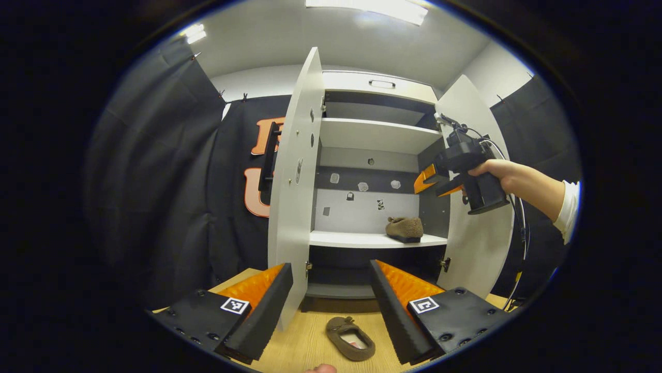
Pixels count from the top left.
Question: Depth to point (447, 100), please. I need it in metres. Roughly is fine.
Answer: From the viewpoint of this photo, point (447, 100) is 0.45 m away.

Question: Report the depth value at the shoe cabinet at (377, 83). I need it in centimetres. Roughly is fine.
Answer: Measured from the camera, the shoe cabinet at (377, 83) is 57 cm away.

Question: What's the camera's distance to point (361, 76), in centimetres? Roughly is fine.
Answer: In this image, the depth of point (361, 76) is roughly 58 cm.

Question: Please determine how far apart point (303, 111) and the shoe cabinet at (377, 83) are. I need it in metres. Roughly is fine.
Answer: From point (303, 111) to the shoe cabinet at (377, 83) it is 0.46 m.

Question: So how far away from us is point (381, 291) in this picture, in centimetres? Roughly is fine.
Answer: The depth of point (381, 291) is 10 cm.

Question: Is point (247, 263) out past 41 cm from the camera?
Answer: yes

